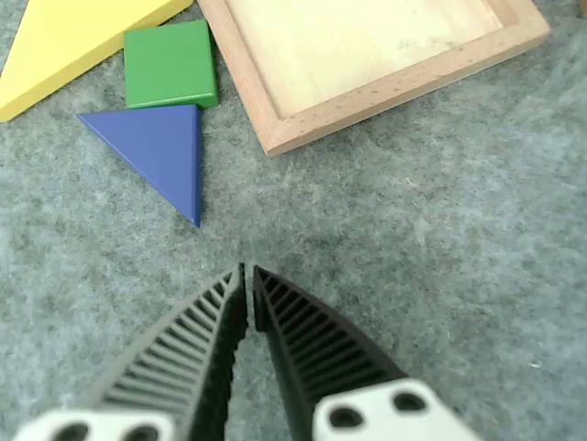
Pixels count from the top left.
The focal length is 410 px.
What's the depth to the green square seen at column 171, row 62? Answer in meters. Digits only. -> 0.154
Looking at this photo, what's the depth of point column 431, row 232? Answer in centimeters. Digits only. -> 14.3
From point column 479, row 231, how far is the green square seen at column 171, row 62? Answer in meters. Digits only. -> 0.126
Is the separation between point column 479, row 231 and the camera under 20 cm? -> yes
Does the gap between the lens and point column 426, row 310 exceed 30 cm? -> no
